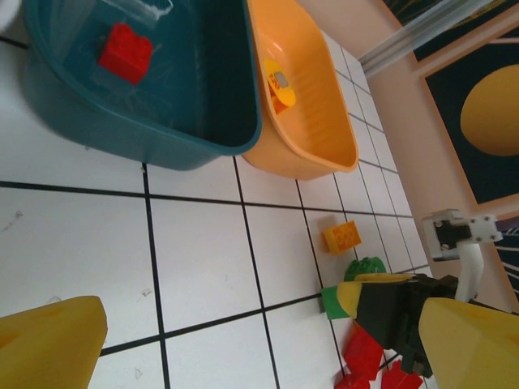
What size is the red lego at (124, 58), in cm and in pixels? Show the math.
True span ≈ 3.6 cm
Opposite edges: (116, 74), (137, 35)
Apparent span = √((137 − 116)² + (74 − 35)²) = 44 px
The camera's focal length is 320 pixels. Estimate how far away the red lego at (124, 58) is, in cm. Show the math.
Depth = focal length × true span / apparent span = 320 × 3.6 / 44 = 26.2 cm
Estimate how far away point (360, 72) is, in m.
0.753
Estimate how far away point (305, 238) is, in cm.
36.7
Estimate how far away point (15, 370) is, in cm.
6.2
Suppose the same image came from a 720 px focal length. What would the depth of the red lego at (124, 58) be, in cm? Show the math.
Depth = focal length × true span / apparent span = 720 × 3.6 / 44 = 58.9 cm
